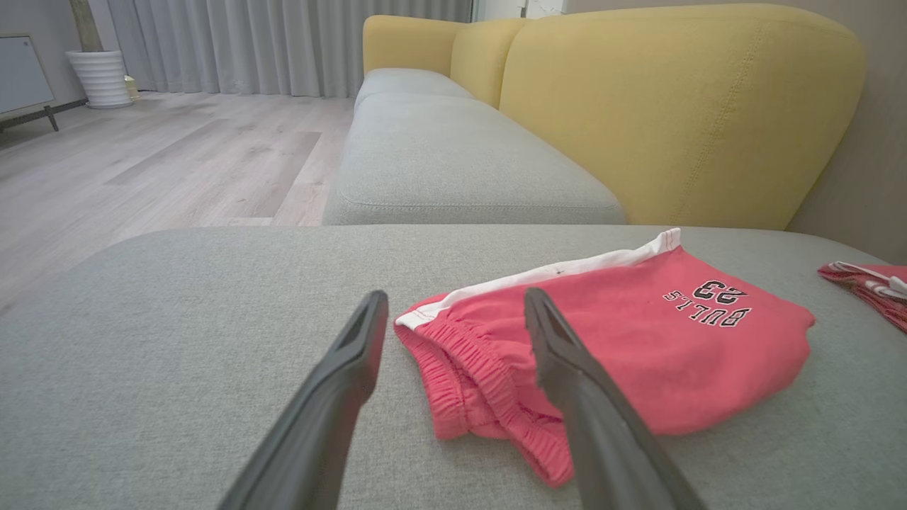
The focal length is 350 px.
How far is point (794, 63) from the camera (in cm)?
48.6
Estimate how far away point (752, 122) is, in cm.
52.5
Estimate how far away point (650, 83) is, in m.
0.654
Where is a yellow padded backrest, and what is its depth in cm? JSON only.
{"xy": [691, 98], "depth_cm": 56.5}
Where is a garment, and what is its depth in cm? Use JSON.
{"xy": [694, 338], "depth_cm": 23.3}
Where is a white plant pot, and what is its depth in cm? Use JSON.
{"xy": [99, 66], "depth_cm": 223.9}
